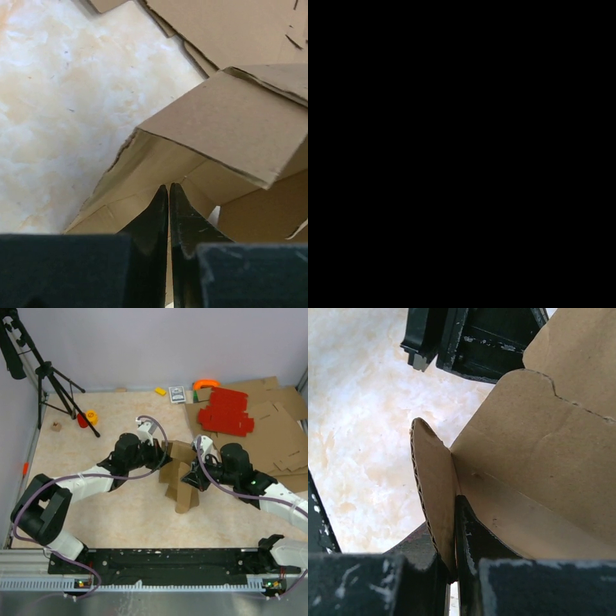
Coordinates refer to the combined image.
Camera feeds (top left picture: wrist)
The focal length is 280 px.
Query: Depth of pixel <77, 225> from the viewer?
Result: Around 22.5cm.
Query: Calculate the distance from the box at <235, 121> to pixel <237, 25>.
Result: Around 34.5cm.
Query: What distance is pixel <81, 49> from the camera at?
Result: Around 26.9cm.
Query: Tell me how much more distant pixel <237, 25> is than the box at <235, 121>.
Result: Around 28.8cm.
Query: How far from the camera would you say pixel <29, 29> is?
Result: Around 24.9cm.
